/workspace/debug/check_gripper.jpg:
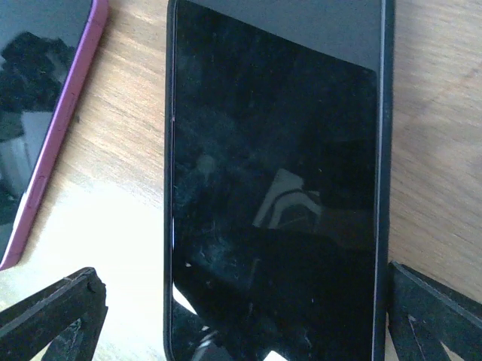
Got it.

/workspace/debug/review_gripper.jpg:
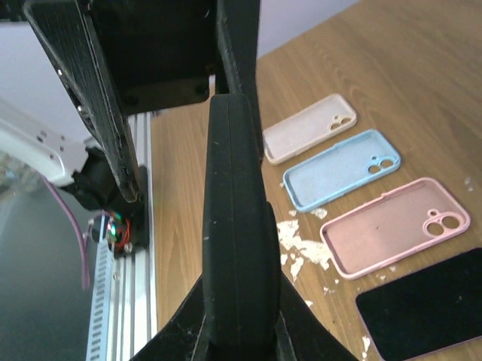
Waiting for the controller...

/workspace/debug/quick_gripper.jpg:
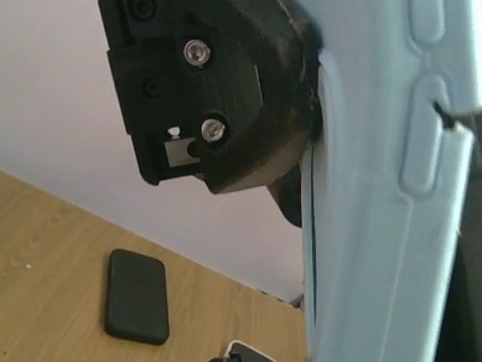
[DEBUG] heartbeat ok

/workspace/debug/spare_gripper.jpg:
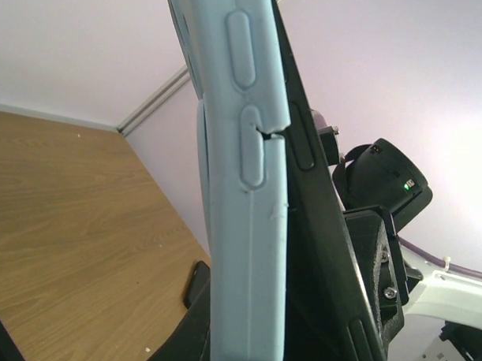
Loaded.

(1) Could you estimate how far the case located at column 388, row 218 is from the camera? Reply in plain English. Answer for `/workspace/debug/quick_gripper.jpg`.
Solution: 0.051 m.
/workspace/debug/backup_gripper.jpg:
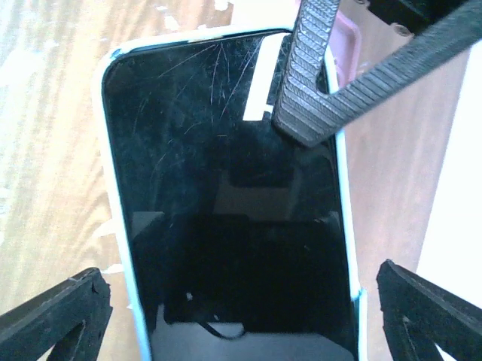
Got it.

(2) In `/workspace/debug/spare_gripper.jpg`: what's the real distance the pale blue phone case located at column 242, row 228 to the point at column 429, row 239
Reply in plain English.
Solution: Roughly 0.811 m in a straight line.
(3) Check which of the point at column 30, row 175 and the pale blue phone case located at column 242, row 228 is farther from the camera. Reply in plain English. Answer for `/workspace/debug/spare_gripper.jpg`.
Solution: I think the point at column 30, row 175.
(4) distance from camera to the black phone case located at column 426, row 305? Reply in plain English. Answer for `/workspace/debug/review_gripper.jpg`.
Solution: It's 0.290 m away.
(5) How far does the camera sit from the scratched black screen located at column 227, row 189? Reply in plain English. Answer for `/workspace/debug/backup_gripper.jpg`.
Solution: Roughly 0.094 m.
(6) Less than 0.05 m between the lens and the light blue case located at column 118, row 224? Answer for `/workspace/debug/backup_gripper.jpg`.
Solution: Nope
